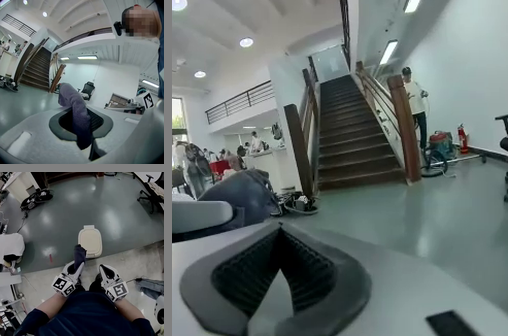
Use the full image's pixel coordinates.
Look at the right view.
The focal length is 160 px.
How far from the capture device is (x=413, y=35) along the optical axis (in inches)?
106.09

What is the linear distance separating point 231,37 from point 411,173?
7.131 meters

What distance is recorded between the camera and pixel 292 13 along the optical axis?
4.291 meters

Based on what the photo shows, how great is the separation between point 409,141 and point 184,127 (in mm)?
8505

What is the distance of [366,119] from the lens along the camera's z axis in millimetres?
3126

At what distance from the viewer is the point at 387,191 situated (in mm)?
1925

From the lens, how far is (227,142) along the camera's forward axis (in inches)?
268.39

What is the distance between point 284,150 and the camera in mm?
2227

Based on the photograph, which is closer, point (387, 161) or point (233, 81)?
point (387, 161)

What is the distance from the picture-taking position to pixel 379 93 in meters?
2.980

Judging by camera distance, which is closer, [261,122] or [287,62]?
[287,62]

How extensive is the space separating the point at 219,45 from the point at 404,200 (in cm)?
736.9

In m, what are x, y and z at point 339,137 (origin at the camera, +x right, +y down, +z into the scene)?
(0.003, -0.560, 2.928)

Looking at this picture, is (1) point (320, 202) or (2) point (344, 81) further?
(2) point (344, 81)

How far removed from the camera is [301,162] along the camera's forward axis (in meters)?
2.049

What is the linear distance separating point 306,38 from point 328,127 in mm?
4666

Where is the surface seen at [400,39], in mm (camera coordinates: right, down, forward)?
(1631, -2846, 3065)
